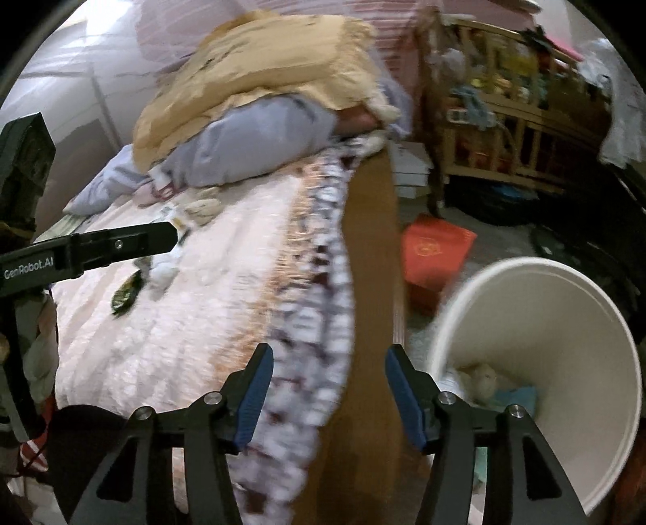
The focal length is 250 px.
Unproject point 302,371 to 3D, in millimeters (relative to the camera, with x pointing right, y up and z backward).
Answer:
(-15, -57, -159)

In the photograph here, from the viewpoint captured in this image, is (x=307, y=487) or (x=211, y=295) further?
(x=211, y=295)

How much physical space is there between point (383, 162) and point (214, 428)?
426 mm

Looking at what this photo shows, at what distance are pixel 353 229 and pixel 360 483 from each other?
0.800 feet

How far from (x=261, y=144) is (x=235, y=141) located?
4.4 centimetres

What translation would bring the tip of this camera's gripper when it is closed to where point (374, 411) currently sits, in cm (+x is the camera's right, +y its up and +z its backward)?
(3.2, -4.7, -2.1)

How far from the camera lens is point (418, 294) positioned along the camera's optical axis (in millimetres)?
666

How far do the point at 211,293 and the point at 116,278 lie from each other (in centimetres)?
32.3

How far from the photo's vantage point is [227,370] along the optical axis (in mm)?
175

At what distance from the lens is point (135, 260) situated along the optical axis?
290 mm

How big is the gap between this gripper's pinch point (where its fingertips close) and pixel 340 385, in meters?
0.039

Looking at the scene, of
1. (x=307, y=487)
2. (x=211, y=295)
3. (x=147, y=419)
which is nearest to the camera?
(x=147, y=419)

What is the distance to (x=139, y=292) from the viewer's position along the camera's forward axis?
12.35 inches

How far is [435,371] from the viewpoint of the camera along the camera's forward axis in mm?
159

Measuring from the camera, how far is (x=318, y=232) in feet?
0.858

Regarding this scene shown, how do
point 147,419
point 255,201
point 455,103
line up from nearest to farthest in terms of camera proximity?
point 147,419
point 255,201
point 455,103

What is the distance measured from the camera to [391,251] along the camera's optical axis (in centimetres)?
24.2

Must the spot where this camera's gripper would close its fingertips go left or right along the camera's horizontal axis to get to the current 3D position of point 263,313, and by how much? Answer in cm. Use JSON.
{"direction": "left", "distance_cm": 5.1}

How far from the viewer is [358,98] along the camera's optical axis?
0.299 metres

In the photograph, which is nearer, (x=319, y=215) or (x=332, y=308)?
(x=332, y=308)

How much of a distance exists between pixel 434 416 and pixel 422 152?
46.54 inches

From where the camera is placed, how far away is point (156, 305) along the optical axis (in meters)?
0.261

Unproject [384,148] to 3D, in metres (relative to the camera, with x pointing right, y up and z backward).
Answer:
(0.112, 0.259, -0.410)

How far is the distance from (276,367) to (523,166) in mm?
1069

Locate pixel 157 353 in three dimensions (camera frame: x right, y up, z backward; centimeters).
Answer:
(-16.4, -6.6, -19.8)

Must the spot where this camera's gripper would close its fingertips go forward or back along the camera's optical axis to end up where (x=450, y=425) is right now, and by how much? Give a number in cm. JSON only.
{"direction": "back", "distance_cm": 7.0}

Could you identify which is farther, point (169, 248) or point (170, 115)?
point (170, 115)
